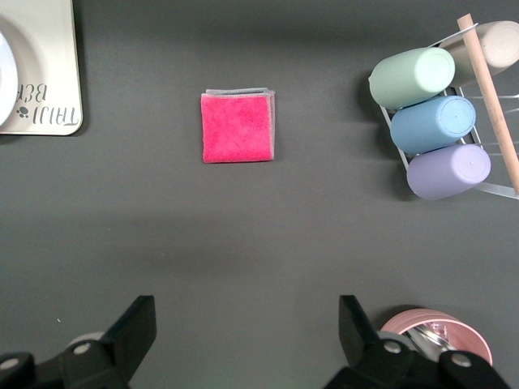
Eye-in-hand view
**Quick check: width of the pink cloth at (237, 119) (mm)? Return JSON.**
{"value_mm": 118}

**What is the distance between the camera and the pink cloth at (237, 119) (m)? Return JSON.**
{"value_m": 0.524}

